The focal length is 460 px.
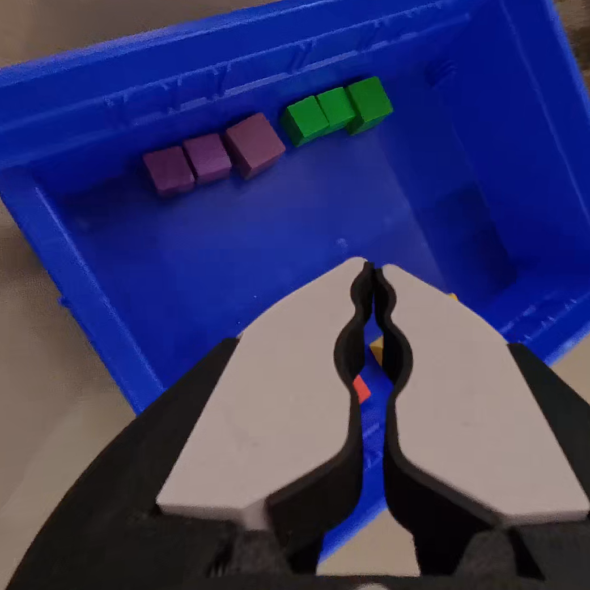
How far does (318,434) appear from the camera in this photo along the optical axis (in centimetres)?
7.6

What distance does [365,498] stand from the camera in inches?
8.15

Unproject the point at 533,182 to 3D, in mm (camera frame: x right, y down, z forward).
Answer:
(170, -80, 299)

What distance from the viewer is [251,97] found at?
25.5 cm

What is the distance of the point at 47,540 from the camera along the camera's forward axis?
6.7cm

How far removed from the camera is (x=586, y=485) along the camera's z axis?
61 millimetres

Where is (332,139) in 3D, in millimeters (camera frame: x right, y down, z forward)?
(28, -106, 310)

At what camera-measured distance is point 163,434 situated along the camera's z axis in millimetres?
80

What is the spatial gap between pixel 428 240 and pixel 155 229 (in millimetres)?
184

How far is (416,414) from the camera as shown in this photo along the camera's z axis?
77mm

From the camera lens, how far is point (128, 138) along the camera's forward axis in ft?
0.779

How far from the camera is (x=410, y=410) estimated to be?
0.255 ft

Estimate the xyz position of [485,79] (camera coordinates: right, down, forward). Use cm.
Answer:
(13.2, -14.9, 29.6)
